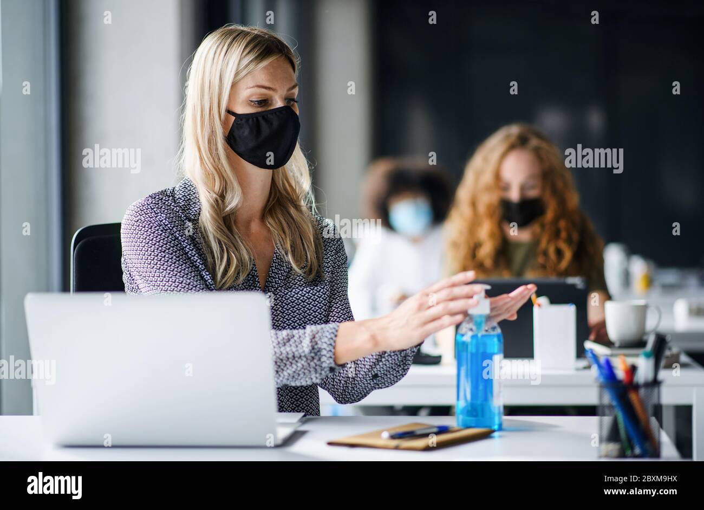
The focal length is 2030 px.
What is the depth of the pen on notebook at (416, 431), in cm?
288.5
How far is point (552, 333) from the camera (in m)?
3.567
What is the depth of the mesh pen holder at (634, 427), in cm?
280.0
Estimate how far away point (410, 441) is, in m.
2.870
